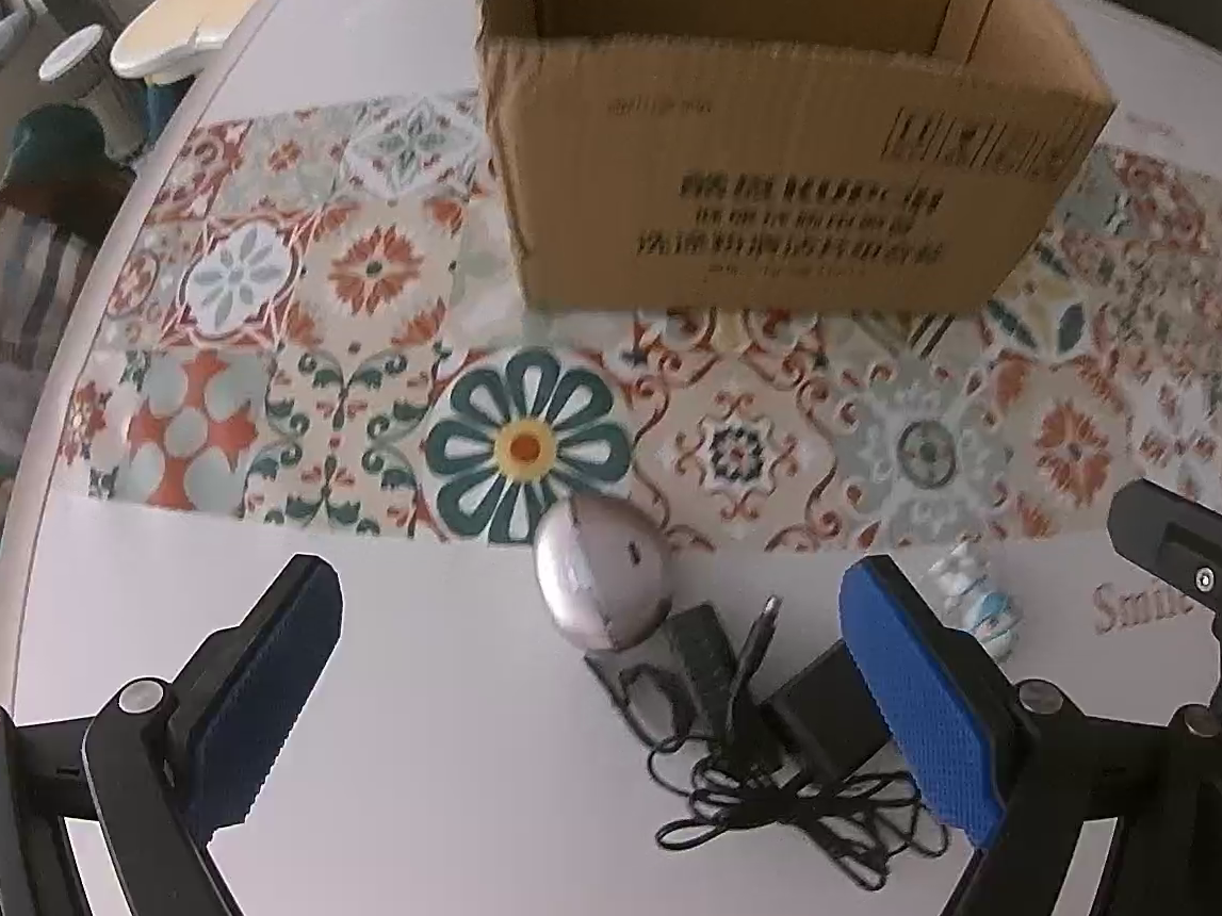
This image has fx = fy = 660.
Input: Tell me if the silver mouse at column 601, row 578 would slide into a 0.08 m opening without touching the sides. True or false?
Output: true
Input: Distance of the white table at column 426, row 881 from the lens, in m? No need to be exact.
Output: The camera is 0.20 m from the white table at column 426, row 881.
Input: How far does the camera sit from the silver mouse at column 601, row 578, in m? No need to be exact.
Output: Roughly 0.23 m from the viewpoint.
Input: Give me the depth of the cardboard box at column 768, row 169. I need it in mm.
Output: Roughly 218 mm.
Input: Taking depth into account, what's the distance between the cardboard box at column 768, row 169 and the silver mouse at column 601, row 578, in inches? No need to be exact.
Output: About 6 in.
